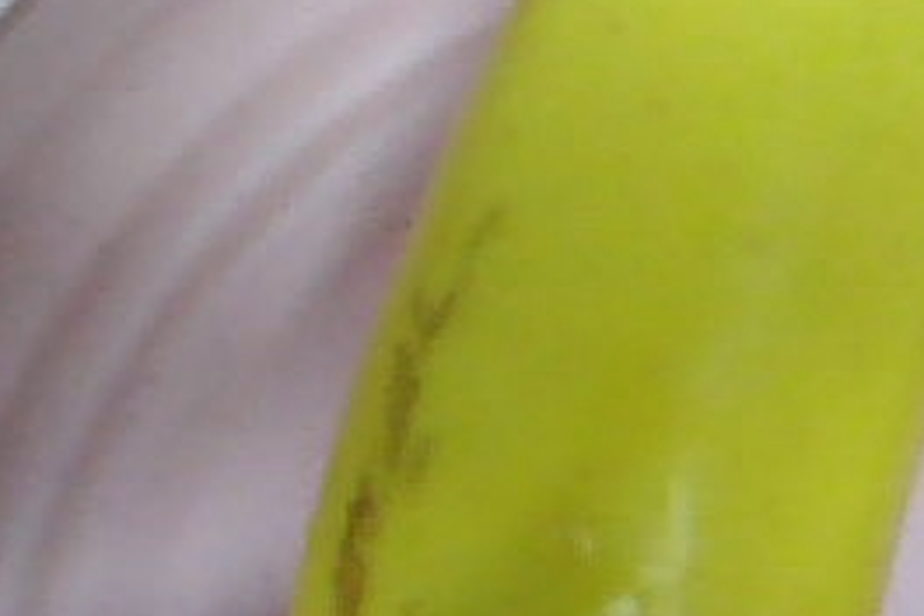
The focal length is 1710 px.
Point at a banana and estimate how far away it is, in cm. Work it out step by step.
Pixel: (649, 390)
Edges: (333, 463), (885, 574)
Size in the image = √((885 − 333)² + (574 − 463)²) = 563 px
Physical size ≈ 3.8 cm
Depth = focal length × physical size ÷ size in the image = 1710 × 3.8 ÷ 563 = 11.5 cm
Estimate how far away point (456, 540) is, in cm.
10.9
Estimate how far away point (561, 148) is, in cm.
11.6
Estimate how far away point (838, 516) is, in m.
0.11
